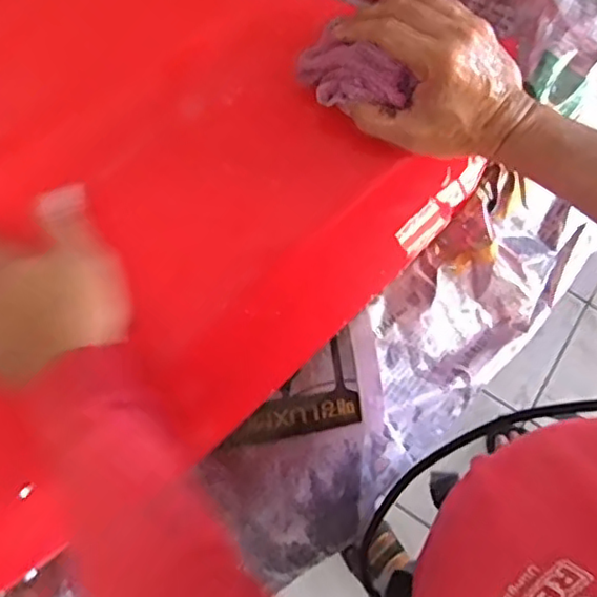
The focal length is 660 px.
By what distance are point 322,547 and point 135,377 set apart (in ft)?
0.829

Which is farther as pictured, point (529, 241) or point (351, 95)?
point (529, 241)

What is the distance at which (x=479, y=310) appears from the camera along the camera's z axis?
1.903ft

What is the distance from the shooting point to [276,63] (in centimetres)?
49.9

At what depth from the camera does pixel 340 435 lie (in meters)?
0.533

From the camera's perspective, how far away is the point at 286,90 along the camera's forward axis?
501mm

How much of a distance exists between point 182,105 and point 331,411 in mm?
264

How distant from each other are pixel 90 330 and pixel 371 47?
0.272 m

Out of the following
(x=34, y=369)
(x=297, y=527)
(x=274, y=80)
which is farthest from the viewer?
(x=297, y=527)

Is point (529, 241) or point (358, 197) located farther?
point (529, 241)

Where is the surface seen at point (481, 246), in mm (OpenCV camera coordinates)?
(147, -43, 529)

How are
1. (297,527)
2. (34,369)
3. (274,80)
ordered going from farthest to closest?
1. (297,527)
2. (274,80)
3. (34,369)

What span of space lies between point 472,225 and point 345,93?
0.153 m

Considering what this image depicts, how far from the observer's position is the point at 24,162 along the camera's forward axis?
49.6cm

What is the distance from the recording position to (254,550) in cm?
55.1

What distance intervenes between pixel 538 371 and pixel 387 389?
0.989 meters

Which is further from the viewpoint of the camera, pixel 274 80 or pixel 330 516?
pixel 330 516

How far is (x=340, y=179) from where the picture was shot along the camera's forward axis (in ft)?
1.668

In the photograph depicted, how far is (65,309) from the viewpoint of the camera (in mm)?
458

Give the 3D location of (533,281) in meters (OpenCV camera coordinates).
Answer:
(0.205, -0.017, 0.580)

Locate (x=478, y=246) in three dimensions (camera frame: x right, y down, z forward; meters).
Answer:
(0.144, -0.043, 0.529)

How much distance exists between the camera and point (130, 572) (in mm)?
375

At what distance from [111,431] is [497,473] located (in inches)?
9.49
